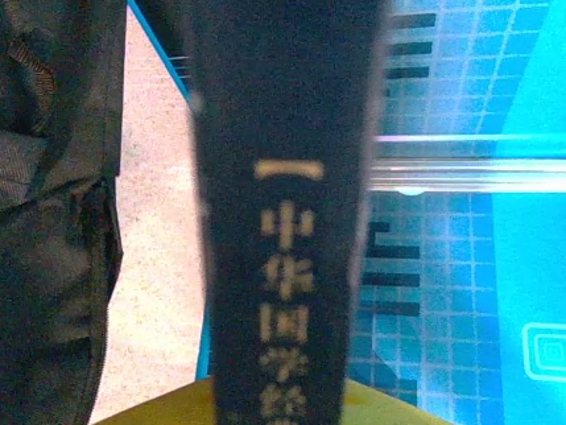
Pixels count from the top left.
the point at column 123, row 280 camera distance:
49.5cm.
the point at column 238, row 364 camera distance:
4.7cm.
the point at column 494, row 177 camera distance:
78.4cm.
